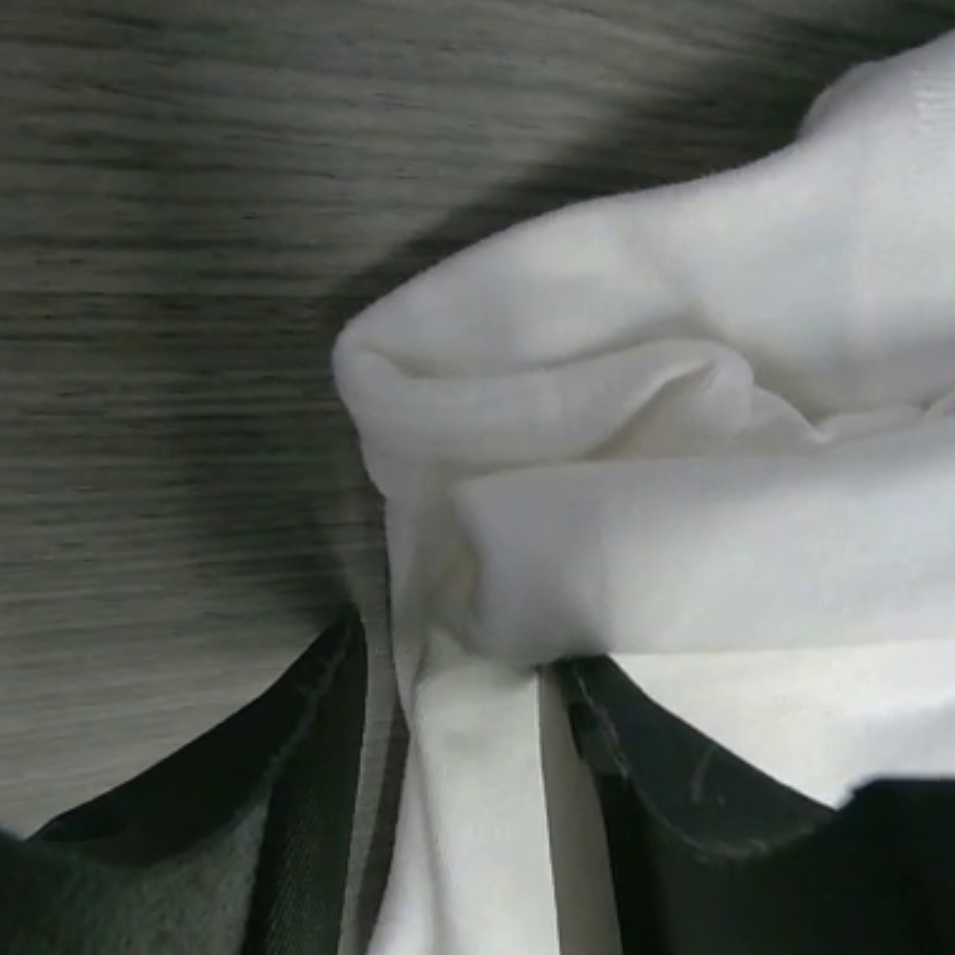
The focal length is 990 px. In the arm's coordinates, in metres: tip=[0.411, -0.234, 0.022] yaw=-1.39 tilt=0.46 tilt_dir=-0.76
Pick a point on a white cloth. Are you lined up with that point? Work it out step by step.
White cloth: at (875, 432)
Spot straight below the gripper: (456, 628)
Error right in the image ≈ 0.058 m
Error up in the image ≈ 0.029 m
Image right, in the arm's axes = (cos(yaw), sin(yaw)) = (cos(-1.39), sin(-1.39)) = (0.180, -0.984)
Image up, in the arm's axes = (-sin(yaw), cos(yaw)) = (0.984, 0.180)
Move = error right · image right + error up · image up = 0.058 · (0.180, -0.984) + 0.029 · (0.984, 0.180) = (0.039, -0.052) m
Goal = tip + move = (0.411, -0.234) + (0.039, -0.052) = (0.450, -0.286) m
Length of the move = √(0.039² + (-0.052)²) = 0.065 m
Lined up (within 0.02 m)? 0.065 ≥ 0.02, so no
